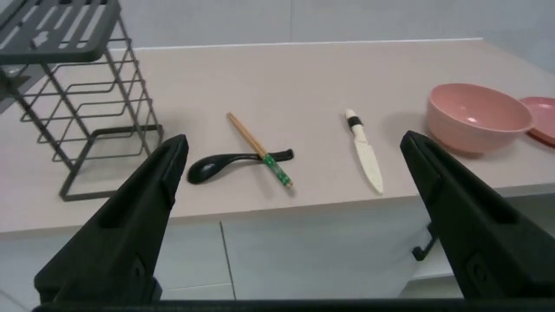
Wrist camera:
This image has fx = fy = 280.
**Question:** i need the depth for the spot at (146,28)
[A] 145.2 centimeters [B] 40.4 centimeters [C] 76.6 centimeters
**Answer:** C

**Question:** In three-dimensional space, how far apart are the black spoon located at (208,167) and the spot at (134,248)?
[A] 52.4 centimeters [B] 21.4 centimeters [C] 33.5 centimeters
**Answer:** C

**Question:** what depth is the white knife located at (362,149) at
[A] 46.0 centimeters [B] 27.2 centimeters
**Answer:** A

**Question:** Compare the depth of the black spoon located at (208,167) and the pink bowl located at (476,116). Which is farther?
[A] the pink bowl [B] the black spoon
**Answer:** A

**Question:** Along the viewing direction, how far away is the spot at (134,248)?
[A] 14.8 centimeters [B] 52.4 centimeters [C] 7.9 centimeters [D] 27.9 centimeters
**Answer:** C

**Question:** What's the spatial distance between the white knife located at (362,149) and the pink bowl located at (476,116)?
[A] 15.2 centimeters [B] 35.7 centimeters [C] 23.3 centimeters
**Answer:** C

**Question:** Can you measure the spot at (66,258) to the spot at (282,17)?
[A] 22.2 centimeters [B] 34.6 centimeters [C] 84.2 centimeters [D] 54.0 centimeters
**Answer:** C

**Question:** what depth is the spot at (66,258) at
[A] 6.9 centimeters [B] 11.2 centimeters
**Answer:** A

